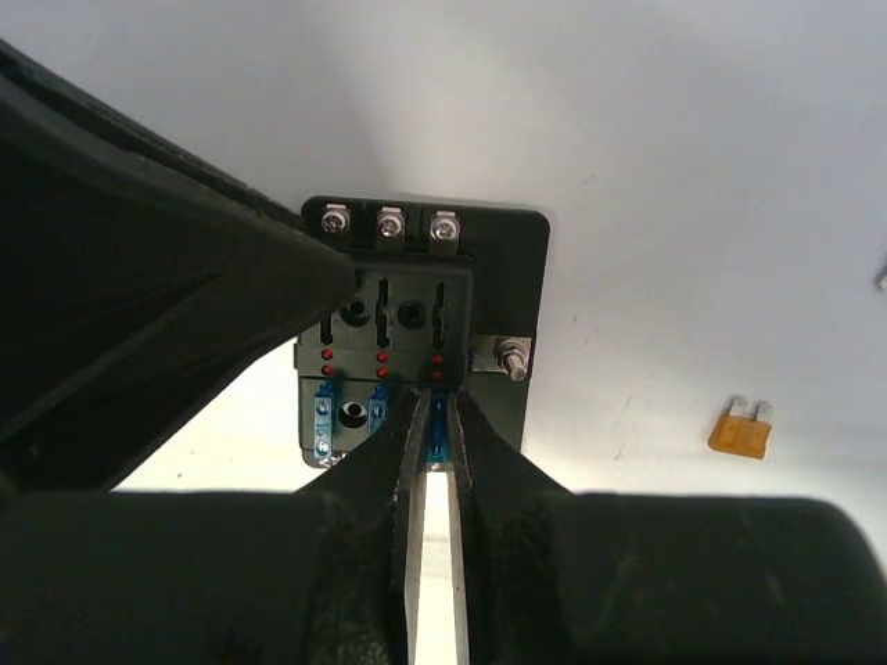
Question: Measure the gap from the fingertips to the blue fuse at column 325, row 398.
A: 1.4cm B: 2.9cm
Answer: B: 2.9cm

